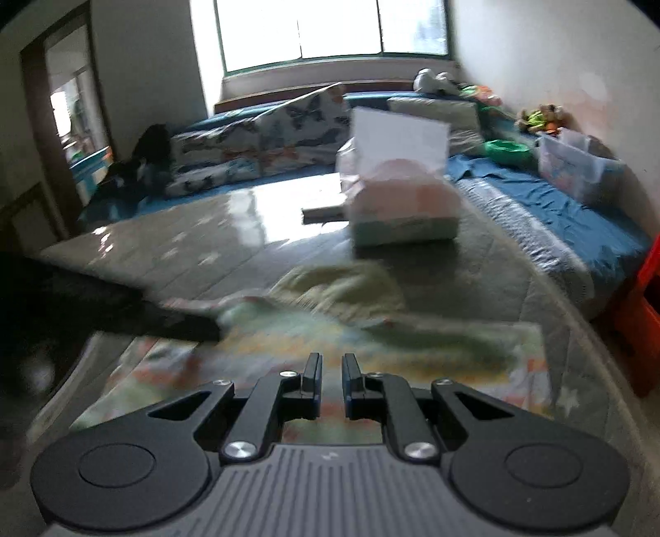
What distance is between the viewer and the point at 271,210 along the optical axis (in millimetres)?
438

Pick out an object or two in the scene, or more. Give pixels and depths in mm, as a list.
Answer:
- floral patterned cloth (371, 343): 207 mm

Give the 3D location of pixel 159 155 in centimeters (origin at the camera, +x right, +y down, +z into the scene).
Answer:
(-107.7, -83.2, 160.8)

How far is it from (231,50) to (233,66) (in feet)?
0.56

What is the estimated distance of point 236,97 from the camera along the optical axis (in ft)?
6.65

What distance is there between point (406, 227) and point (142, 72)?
2257 millimetres

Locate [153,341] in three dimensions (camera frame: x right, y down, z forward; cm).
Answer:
(-14.4, 4.5, 22.2)

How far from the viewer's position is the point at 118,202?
1.27m

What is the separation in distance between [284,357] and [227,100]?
2324 mm

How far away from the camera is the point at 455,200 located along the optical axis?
0.972 ft

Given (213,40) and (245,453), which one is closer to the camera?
(245,453)

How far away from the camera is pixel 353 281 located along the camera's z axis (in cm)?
25.3

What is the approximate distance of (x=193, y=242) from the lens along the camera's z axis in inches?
15.38

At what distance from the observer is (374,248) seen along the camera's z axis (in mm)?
326

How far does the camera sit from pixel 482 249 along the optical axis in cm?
30.7

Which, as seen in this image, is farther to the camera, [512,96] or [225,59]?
[225,59]

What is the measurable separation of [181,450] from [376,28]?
120.38 inches

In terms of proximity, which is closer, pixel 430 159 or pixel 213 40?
pixel 430 159
